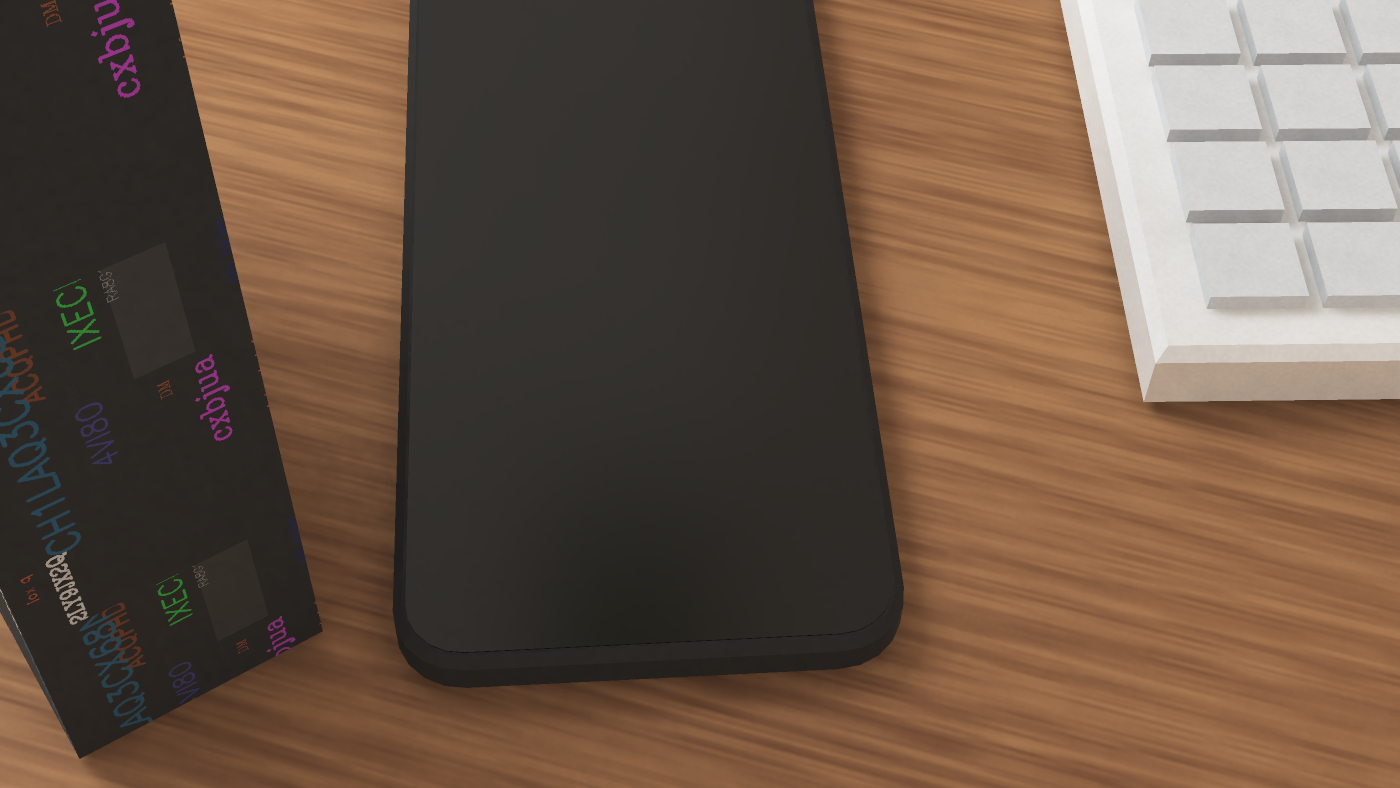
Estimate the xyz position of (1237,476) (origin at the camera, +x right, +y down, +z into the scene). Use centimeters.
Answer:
(8.6, 1.3, 32.6)

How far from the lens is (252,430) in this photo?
26.2cm

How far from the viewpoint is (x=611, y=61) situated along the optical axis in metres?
0.371

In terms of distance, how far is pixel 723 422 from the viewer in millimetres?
320

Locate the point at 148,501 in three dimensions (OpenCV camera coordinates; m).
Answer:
(-0.070, 0.014, 0.260)

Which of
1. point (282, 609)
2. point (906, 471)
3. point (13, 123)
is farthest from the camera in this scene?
point (906, 471)

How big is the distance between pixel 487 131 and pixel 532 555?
0.090 metres

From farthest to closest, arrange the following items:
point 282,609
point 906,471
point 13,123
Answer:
point 906,471 > point 282,609 > point 13,123

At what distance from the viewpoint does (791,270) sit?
34.0 centimetres

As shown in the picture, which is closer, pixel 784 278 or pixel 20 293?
pixel 20 293

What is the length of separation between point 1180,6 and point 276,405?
6.93 inches

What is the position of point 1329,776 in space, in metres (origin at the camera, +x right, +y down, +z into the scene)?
(0.090, 0.055, 0.293)

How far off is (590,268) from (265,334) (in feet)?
0.182

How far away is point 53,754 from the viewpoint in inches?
11.47

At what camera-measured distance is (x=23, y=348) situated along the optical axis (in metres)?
0.229

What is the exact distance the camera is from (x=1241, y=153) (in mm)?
347

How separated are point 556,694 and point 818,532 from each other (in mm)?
46

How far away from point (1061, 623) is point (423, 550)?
97 mm

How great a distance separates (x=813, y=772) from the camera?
292 mm

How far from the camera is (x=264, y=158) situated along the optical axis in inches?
14.39

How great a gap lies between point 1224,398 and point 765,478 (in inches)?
3.09

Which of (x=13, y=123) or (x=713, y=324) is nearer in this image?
(x=13, y=123)

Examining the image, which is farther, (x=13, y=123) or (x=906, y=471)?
(x=906, y=471)
